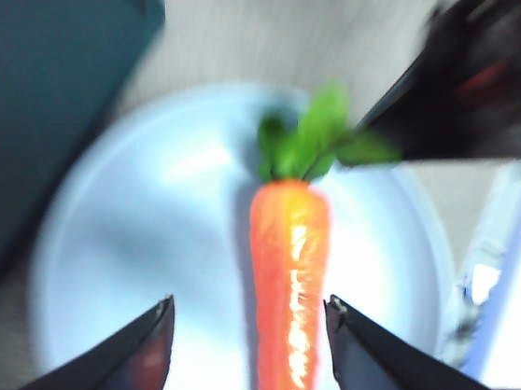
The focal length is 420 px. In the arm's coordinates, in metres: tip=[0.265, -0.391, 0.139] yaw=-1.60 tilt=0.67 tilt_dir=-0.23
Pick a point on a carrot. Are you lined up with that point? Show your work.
Carrot: at (289, 280)
Spot straight below the gripper: (220, 331)
Gap right in the image ≈ 0.030 m
Gap up in the image ≈ 0.022 m
Image right, in the arm's axes = (cos(yaw), sin(yaw)) = (cos(-1.60), sin(-1.60)) = (-0.029, -1.000)
Image up, in the arm's axes = (-sin(yaw), cos(yaw)) = (1.000, -0.029)
Move = gap right × image right + gap up × image up = 0.030 × (-0.029, -1.000) + 0.022 × (1.000, -0.029) = (0.021, -0.031) m
Target = tip + move = (0.265, -0.391) + (0.021, -0.031) = (0.286, -0.422) m
Length of the move = √(0.021² + (-0.031)²) = 0.037 m
Lined up (within 0.02 m)? 0.037 ≥ 0.02, so no
